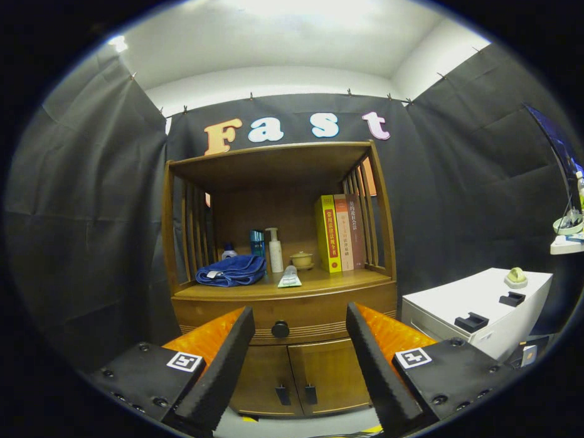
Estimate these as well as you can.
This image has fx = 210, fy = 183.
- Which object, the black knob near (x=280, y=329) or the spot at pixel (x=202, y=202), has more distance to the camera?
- Looks like the spot at pixel (x=202, y=202).
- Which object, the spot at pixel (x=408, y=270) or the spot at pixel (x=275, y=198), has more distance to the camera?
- Looks like the spot at pixel (x=408, y=270).
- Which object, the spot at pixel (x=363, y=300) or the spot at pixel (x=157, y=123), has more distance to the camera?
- Looks like the spot at pixel (x=157, y=123).
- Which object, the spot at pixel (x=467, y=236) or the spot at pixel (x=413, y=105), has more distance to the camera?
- Looks like the spot at pixel (x=413, y=105).
